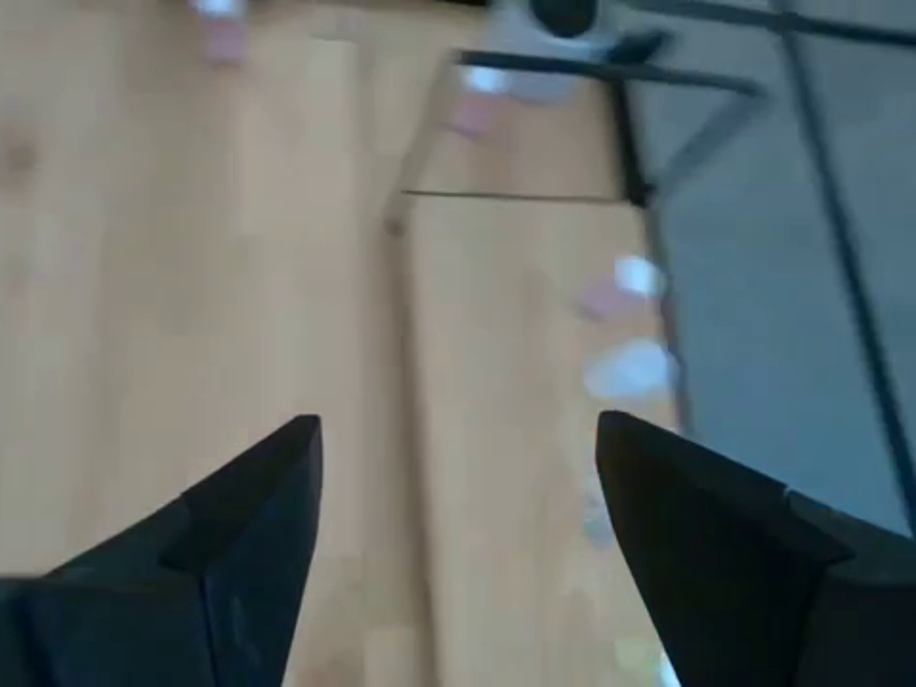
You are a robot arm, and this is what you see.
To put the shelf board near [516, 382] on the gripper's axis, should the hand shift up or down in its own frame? Down
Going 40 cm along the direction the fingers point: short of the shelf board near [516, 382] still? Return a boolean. False
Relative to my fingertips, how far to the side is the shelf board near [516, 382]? Right 7.6 cm
